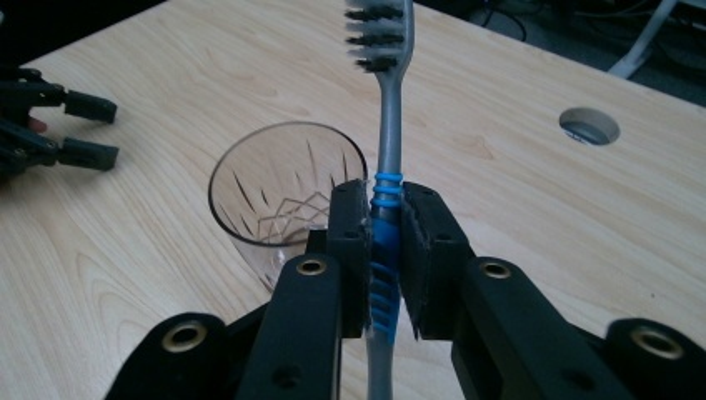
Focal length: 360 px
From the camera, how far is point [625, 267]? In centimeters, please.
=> 24.2 cm
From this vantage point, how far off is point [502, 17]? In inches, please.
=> 63.8 in
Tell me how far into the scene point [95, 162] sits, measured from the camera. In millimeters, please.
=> 307 mm
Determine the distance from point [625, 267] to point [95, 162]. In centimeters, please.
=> 41.7 cm
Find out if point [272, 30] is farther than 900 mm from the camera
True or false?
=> False
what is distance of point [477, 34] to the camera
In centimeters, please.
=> 41.6 cm
